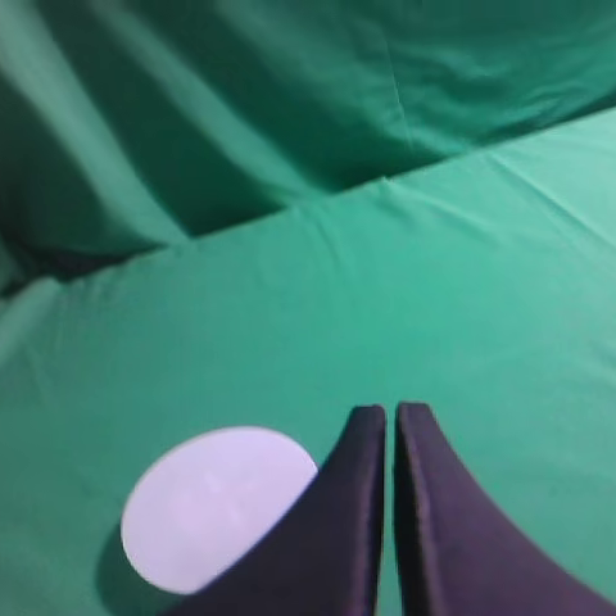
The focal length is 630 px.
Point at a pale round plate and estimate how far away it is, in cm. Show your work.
Position in the image: (216, 507)
Endpoints: (136, 571), (276, 431)
Size in pixels = sqrt((276 - 136)^2 + (571 - 431)^2) = 198 px
Actual size: about 11.6 cm
Distance from the camera = focal length * actual size / size in pixels = 630 * 11.6 / 198 = 36.9 cm
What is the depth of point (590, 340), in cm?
45.6
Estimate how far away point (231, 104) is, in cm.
70.0
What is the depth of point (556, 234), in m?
0.585
